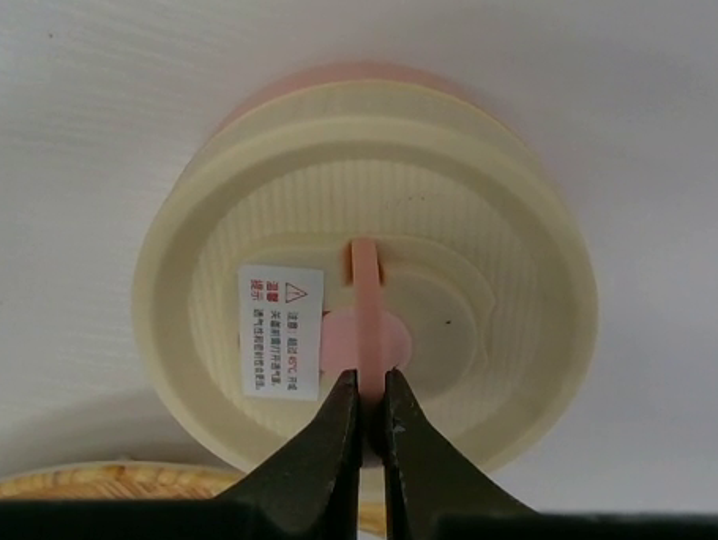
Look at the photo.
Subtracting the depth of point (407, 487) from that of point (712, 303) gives 15 centimetres.
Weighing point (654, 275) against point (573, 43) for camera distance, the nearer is point (573, 43).
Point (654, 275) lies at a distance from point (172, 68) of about 18 centimetres.
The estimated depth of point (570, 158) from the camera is 20 centimetres.
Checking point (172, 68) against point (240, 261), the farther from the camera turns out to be point (172, 68).
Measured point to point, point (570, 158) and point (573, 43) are 4 centimetres apart.
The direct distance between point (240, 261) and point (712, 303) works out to 18 centimetres.
